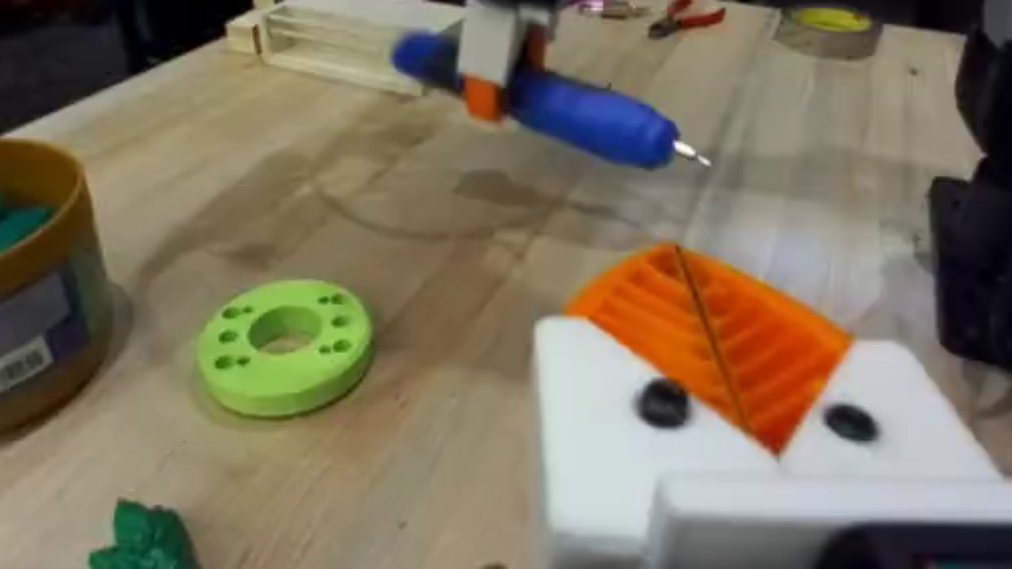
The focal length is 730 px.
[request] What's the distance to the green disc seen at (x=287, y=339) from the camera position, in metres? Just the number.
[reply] 0.401
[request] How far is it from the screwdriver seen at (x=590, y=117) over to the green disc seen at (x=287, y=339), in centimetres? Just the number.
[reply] 20.6
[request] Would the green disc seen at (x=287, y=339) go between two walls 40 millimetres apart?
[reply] No
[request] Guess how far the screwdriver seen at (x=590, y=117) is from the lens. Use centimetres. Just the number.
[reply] 40.1
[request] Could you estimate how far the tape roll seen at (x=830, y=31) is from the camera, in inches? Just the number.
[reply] 30.6
